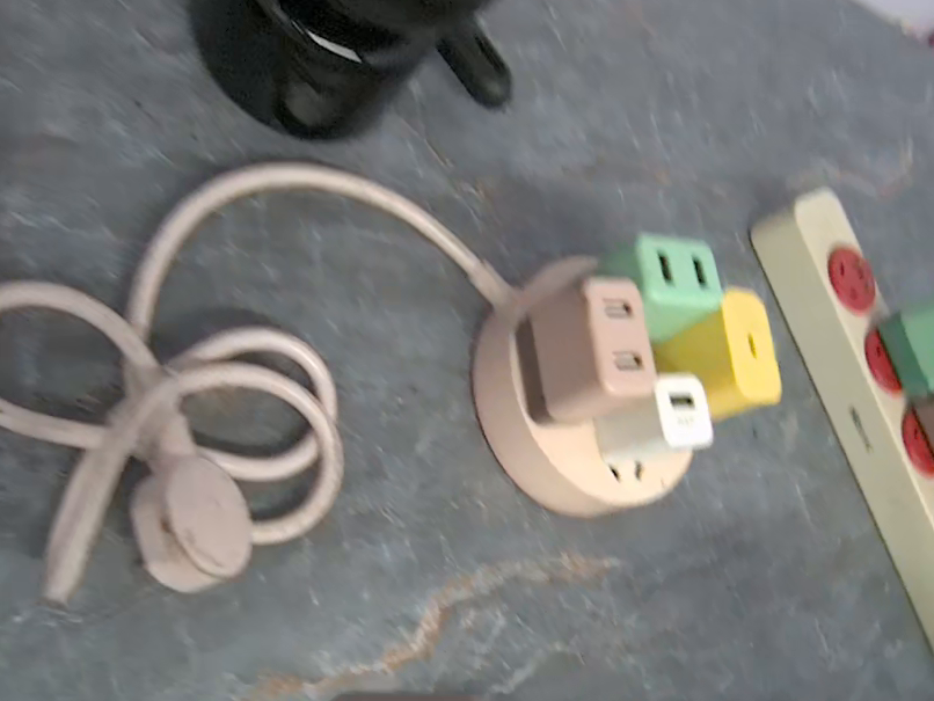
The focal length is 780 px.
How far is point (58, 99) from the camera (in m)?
0.278
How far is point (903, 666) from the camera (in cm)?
41.1
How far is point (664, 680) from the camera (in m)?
0.338
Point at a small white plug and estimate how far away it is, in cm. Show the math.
Location: (664, 422)
Opposite edges: (596, 430), (708, 405)
Size in the image = √((708 - 596)² + (430 - 405)²) = 115 px
Real size ≈ 4.2 cm
Depth = focal length × real size / size in the image = 780 × 4.2 / 115 = 28.5 cm
